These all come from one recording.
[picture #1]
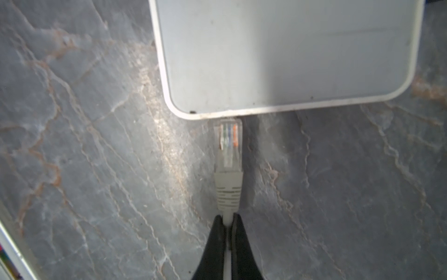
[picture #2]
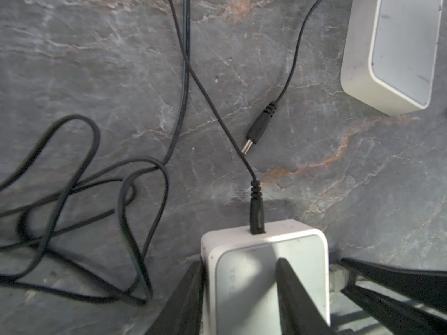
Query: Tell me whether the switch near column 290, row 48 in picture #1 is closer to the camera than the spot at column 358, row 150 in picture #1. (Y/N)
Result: Y
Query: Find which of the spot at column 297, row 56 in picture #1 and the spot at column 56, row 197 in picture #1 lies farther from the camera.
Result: the spot at column 56, row 197 in picture #1
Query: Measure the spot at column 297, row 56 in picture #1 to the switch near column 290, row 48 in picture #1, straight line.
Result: approximately 0.4 cm
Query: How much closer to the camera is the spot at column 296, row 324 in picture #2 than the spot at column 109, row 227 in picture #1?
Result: 4.2 cm
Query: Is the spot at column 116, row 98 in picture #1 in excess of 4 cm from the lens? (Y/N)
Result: Y
